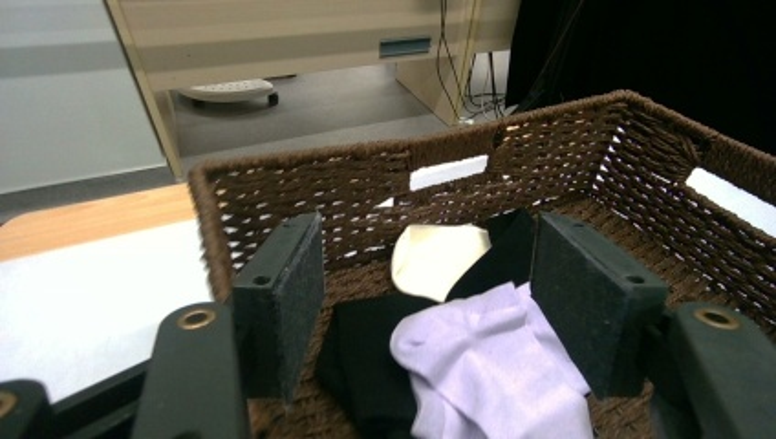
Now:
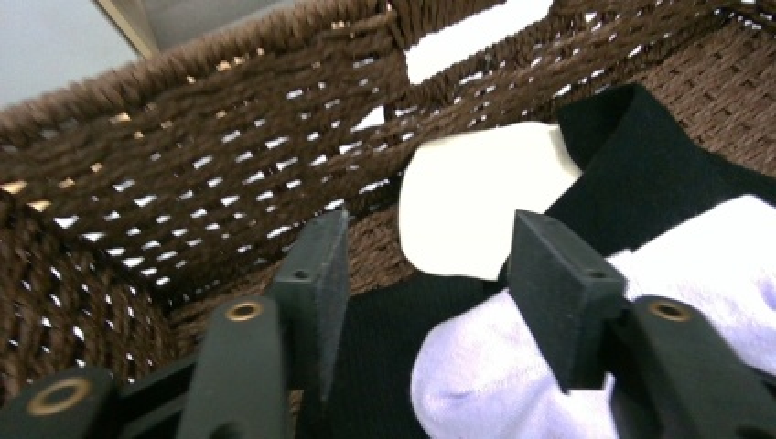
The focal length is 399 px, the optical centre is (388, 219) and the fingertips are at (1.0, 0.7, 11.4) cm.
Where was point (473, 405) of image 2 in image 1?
[425, 347]
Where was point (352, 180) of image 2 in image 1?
[367, 237]
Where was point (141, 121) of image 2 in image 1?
[287, 175]
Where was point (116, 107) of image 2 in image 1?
[283, 166]
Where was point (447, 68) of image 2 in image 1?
[430, 186]
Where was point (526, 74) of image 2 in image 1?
[470, 198]
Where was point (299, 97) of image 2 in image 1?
[356, 182]
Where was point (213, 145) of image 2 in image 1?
[309, 196]
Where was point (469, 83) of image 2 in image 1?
[440, 196]
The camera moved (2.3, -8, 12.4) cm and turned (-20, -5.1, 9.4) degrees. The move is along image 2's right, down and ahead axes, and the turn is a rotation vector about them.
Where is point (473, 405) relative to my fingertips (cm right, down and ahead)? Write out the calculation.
Match in image 1: (425, 347)
Lens distortion: small
With the camera's turn undone = (425, 347) rotated by (20, 5.1, -9.4) degrees = (468, 194)
Shift in y = 194 - 405 = -211 px
Pixels from centre = 194 - 219 = -25 px
Depth = (focal length · move down - pixels from centre · move ahead) / shift = (399 · (-8) - (-25) · 12.4) / (-211) = (-3192 - (-310)) / (-211) = -2882 / (-211) = 13.7 cm
Right of the camera = (x - centre x) · depth / focal length = (473 - 388) · 13.7 / 399 = 2.9 cm
Down from the camera = (y - centre y) · depth / focal length = (405 - 219) · 13.7 / 399 = 6.4 cm
From the fingertips = (right, down, depth) - fingertips = (2.9, 6.4, 13.7) - (1.0, 0.7, 11.4) = (1.9, 5.7, 2.3) cm
Would the fingertips close on that exact spot? no
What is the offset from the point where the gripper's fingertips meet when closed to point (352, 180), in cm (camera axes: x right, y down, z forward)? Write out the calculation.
Match in image 1: (367, 237)
Lens distortion: small
With the camera's turn undone = (367, 237) rotated by (20, 5.1, -9.4) degrees = (394, 95)
Shift in y = 95 - 180 = -85 px
Pixels from centre = 95 - 219 = -124 px
Depth = (focal length · move down - pixels from centre · move ahead) / shift = (399 · (-8) - (-124) · 12.4) / (-85) = (-3192 - (-1537.6)) / (-85) = -1654.4 / (-85) = 19.5 cm
Right of the camera = (x - centre x) · depth / focal length = (352 - 388) · 19.5 / 399 = -1.8 cm
Down from the camera = (y - centre y) · depth / focal length = (180 - 219) · 19.5 / 399 = -1.9 cm
From the fingertips = (right, down, depth) - fingertips = (-1.8, -1.9, 19.5) - (1.0, 0.7, 11.4) = (-2.8, -2.6, 8.1) cm
Would the fingertips close on that exact spot? no
